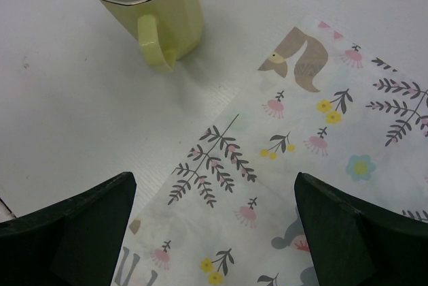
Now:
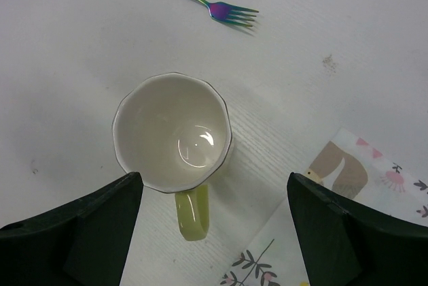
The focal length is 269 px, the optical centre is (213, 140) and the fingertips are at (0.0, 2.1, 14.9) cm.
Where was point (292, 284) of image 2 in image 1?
[253, 154]
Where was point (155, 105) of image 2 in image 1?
out of view
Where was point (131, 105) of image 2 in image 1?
out of view
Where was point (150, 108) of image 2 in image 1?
out of view
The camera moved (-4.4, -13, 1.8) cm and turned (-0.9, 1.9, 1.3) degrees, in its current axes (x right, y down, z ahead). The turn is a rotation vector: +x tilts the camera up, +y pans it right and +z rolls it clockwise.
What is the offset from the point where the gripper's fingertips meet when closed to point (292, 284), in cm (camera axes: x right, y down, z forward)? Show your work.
Same point in image 1: (253, 154)
Lens distortion: small
Corrected for the turn = (253, 154) rotated by (0.9, -1.9, -1.3) degrees = (244, 149)
Parallax in y = 149 - 284 = -135 px
Pixels from centre = 149 - 140 = 9 px
Depth = (focal length · move down - pixels from centre · move ahead) / parallax = (269 · (-13) - 9 · 1.8) / (-135) = (-3497 - 16.2) / (-135) = -3513.2 / (-135) = 26.0 cm
Right of the camera ≈ 7.8 cm
Down from the camera ≈ 14.1 cm
From the fingertips = (right, down, depth) - fingertips = (7.8, 14.1, 26.0) - (0.0, 2.1, 14.9) = (7.8, 12.0, 11.1) cm
Between the fingers? no
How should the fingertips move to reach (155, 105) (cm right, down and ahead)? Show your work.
Same point in image 1: out of view, so can't triangulate
Depth ≈ 20.4 cm
Right of the camera = (x - centre x) · depth / focal length = (155 - 213) · 20.4 / 269 = -4.4 cm
Down from the camera = (y - centre y) · depth / focal length = (105 - 140) · 20.4 / 269 = -2.7 cm
From the fingertips = (right, down, depth) - fingertips = (-4.4, -2.7, 20.4) - (0.0, 2.1, 14.9) = (-4.4, -4.8, 5.5) cm
Between the fingers? no
